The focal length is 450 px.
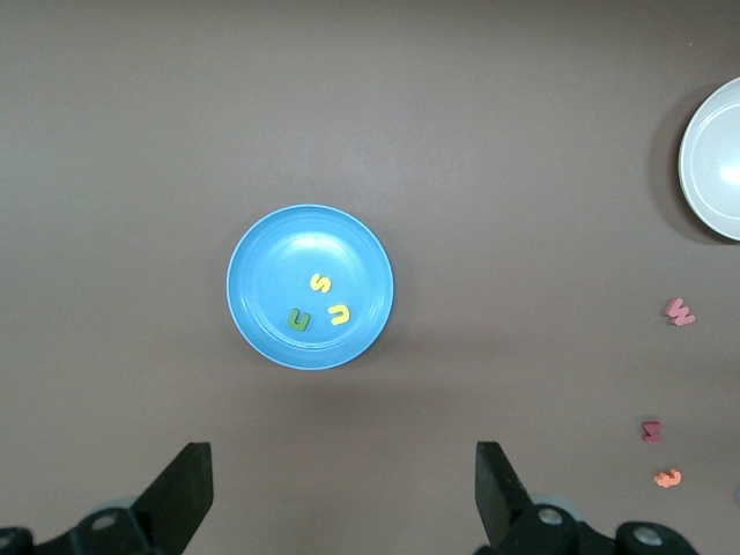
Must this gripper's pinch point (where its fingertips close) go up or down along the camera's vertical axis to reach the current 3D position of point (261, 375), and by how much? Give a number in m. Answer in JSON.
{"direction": "down", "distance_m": 0.055}

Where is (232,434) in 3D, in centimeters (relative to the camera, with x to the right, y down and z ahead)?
(-18.0, 19.4, 57.1)

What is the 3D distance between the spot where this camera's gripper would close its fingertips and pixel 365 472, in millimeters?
452

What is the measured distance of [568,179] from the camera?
54.7 cm

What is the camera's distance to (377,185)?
1.788ft

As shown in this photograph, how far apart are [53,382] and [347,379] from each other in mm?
371

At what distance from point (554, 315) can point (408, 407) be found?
0.715ft

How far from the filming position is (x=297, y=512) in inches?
22.88

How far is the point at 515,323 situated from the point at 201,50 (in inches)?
19.82

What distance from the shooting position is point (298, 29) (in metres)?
0.526

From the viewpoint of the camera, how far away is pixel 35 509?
1.888 feet

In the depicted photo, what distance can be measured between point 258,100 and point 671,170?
511 millimetres

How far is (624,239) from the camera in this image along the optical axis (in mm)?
555

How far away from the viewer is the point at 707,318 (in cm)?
56.5

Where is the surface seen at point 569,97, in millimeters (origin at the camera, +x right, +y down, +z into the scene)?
(236, -223, 537)

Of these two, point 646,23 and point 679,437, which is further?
point 679,437

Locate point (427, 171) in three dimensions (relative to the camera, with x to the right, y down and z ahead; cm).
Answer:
(6.5, -13.5, 54.4)

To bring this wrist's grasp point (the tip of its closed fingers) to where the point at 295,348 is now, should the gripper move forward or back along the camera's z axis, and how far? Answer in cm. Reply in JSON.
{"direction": "forward", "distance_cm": 38.6}

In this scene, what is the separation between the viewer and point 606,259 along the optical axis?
55.7 centimetres

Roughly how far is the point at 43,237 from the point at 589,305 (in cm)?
68.2

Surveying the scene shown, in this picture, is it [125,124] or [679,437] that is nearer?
[125,124]

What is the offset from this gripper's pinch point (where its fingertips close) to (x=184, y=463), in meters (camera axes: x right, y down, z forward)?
(-0.046, -0.009, -0.032)

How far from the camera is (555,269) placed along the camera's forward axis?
557 millimetres
